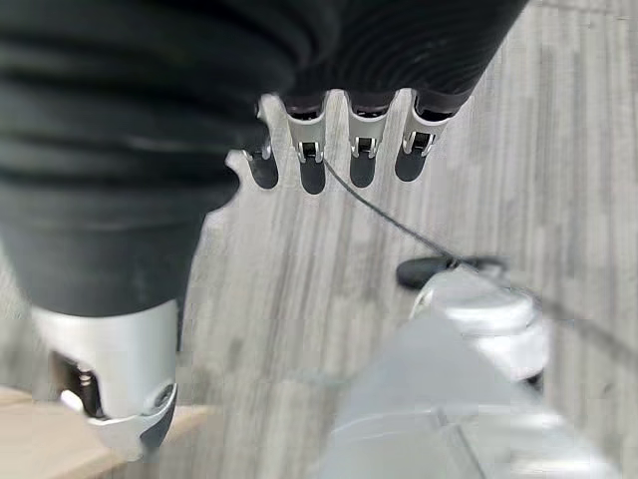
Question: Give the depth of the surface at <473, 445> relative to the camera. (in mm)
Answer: 198 millimetres

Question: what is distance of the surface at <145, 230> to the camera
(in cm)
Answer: 5.3 centimetres

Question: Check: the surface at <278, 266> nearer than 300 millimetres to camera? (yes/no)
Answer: no

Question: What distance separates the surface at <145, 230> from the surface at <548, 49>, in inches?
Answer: 39.9 inches

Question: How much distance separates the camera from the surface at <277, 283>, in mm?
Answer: 660 millimetres

